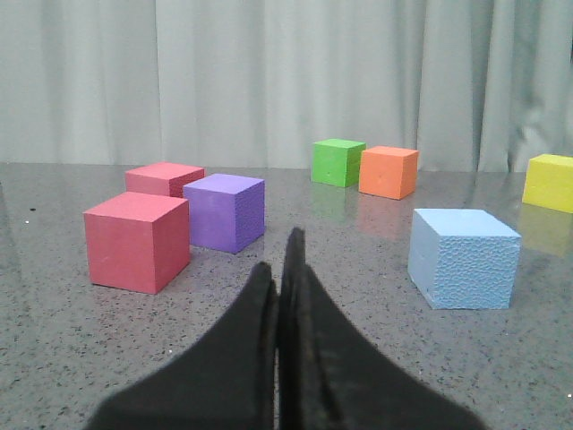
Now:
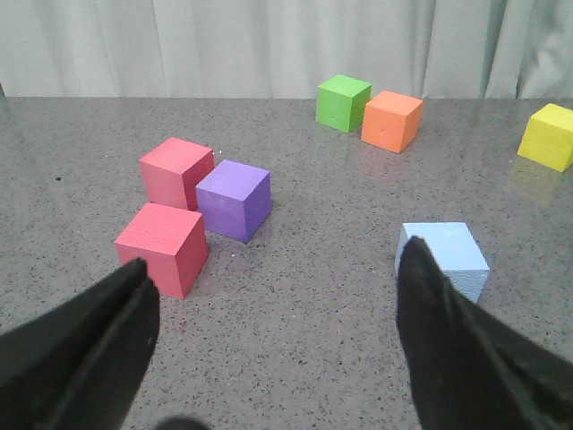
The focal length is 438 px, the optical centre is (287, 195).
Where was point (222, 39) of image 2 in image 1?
[221, 109]
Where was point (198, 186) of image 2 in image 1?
[185, 186]
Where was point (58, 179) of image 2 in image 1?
[33, 209]
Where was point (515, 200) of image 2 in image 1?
[530, 229]
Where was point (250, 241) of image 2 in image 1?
[239, 252]
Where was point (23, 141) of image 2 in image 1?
[4, 187]
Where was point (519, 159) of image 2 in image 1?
[525, 205]
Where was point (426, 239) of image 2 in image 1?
[443, 218]
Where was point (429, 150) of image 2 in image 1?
[430, 198]
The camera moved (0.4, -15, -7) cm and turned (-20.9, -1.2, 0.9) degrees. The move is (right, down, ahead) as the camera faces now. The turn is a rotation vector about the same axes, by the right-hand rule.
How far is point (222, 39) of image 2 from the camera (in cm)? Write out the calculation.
In image 1: (221, 109)
Lens distortion: small
Without the rotation = (221, 109) rotated by (20.9, 1.2, -0.9) degrees = (218, -77)
Disparity in y = -77 - 39 = -116 px
Pixels from centre = -77 - 195 = -272 px
Depth = (focal length * move down - pixels from centre * move ahead) / disparity = (438 * (-15) - (-272) * (-7)) / (-116) = (-6570 - 1904) / (-116) = -8474 / (-116) = 73.1 cm
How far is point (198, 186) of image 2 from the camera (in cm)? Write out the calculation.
In image 1: (185, 186)
Lens distortion: small
Without the rotation = (185, 186) rotated by (20.9, 1.2, -0.9) degrees = (186, 20)
Disparity in y = 20 - 186 = -166 px
Pixels from centre = 20 - 195 = -175 px
Depth = (focal length * move down - pixels from centre * move ahead) / disparity = (438 * (-15) - (-175) * (-7)) / (-166) = (-6570 - 1225) / (-166) = -7795 / (-166) = 47.0 cm
